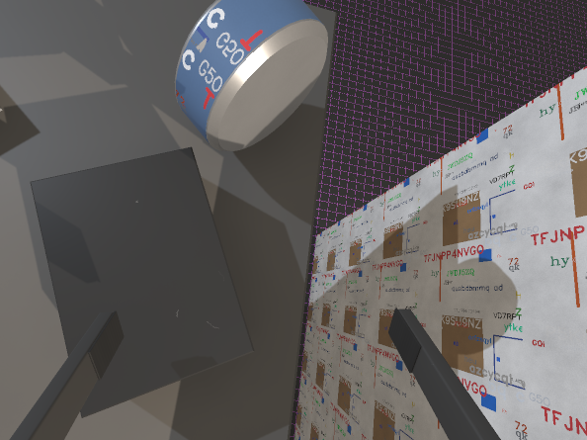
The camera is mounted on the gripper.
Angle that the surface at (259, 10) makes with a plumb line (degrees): 87
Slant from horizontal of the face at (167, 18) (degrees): 0
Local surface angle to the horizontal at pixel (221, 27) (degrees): 28
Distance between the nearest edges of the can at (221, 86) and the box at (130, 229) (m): 0.009
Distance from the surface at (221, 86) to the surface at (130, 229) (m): 0.079
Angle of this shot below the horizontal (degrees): 70
